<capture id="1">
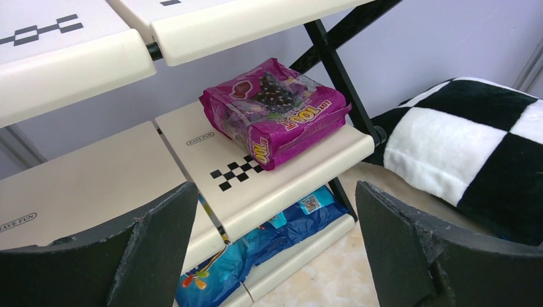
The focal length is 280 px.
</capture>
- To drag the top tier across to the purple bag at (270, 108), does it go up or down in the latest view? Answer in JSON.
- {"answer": "down"}
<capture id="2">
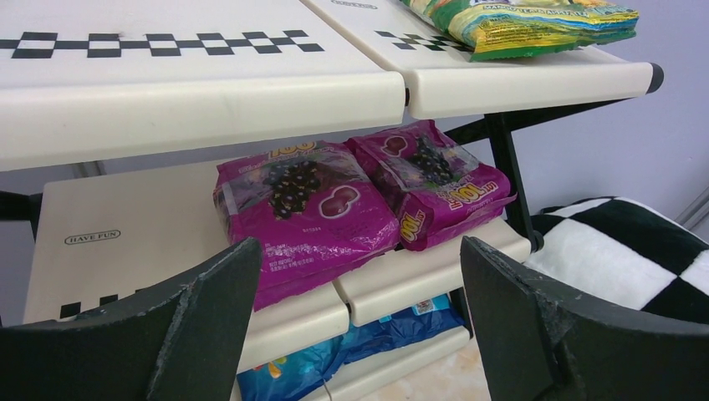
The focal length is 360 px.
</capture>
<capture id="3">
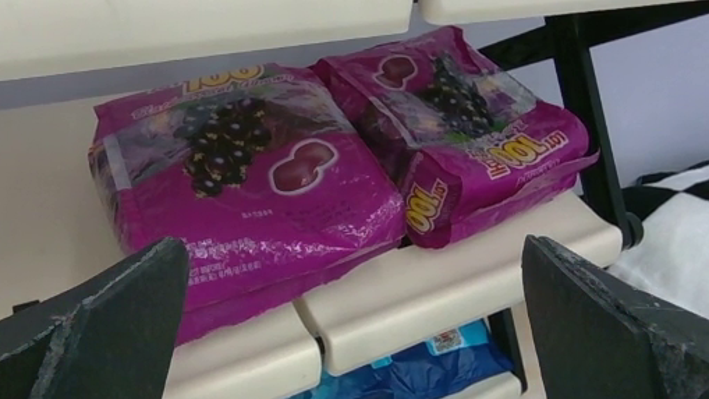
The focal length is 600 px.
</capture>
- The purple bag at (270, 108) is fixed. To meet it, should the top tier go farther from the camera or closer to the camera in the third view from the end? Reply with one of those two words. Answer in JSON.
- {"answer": "farther"}
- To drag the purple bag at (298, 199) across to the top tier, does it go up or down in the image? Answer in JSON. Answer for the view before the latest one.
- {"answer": "up"}
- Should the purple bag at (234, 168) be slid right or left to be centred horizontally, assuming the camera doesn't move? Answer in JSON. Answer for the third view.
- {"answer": "right"}
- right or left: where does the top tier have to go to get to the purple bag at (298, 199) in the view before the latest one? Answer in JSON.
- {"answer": "right"}
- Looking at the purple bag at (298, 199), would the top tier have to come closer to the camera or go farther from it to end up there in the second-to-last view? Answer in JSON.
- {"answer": "farther"}
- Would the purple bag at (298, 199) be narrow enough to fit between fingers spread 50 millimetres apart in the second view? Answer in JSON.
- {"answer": false}
